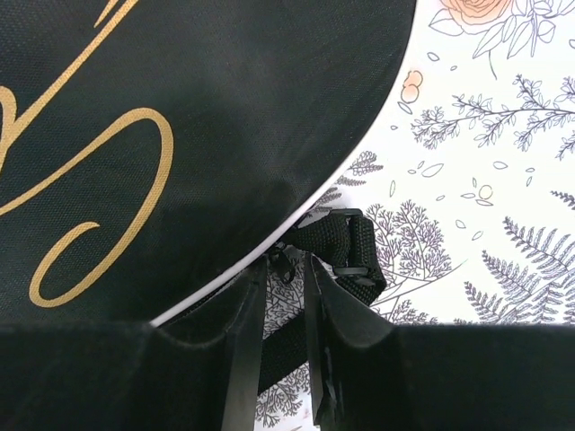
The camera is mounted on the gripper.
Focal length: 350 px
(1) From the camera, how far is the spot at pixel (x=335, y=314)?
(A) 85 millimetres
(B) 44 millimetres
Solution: A
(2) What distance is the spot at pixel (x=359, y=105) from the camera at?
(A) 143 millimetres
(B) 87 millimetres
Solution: A
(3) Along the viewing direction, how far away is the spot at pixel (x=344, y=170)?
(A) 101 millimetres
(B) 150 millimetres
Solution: B
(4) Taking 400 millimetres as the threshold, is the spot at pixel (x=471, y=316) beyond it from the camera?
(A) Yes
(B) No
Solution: B
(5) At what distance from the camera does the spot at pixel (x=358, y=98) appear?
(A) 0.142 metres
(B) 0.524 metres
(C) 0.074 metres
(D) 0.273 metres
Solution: A
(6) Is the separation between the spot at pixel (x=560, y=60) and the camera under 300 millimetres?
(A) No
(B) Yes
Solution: B
